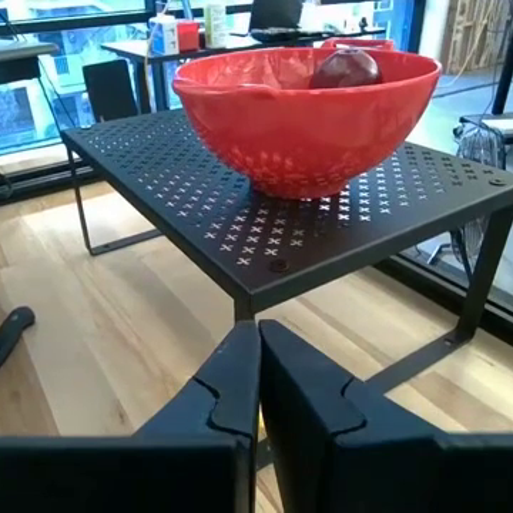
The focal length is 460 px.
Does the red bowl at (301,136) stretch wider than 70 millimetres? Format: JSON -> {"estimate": true}
